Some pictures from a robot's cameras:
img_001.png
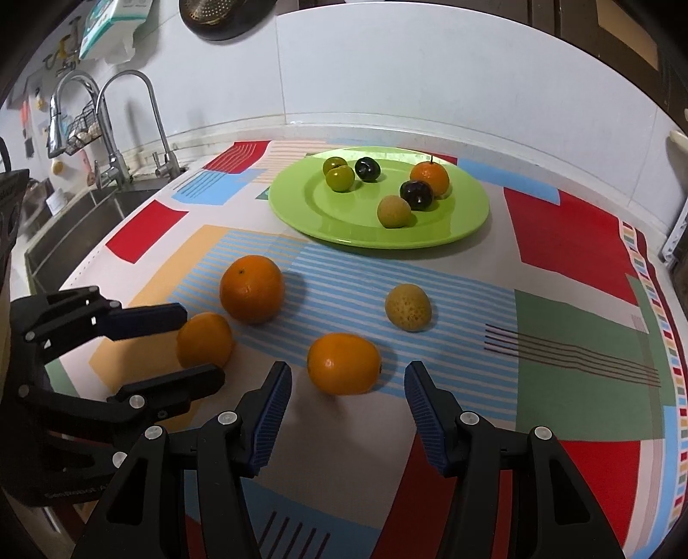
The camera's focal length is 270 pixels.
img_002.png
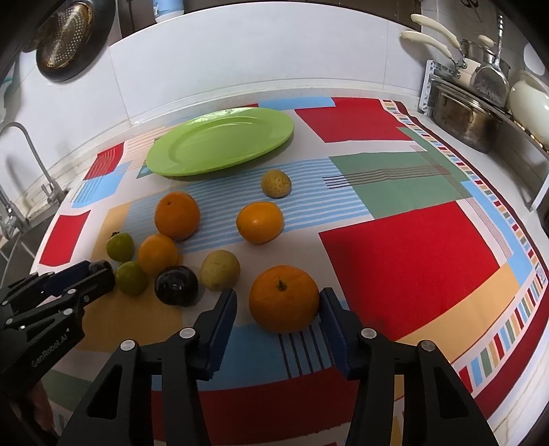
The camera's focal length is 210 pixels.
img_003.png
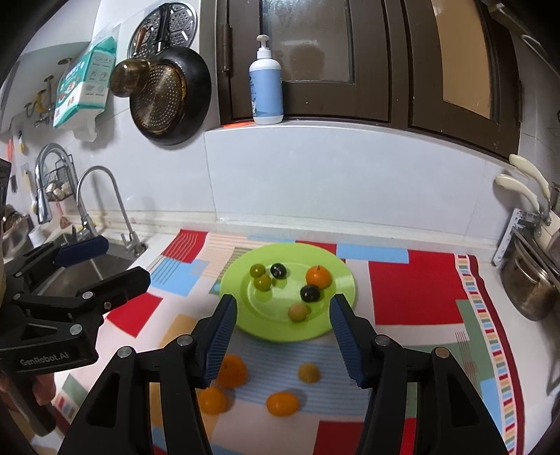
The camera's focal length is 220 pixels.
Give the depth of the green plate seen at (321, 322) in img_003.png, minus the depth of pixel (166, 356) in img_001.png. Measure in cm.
14.0
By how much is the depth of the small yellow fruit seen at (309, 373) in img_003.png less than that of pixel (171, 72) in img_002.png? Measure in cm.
6.2
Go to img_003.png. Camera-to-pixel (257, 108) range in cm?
34.3
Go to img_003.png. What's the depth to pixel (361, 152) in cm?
34.4
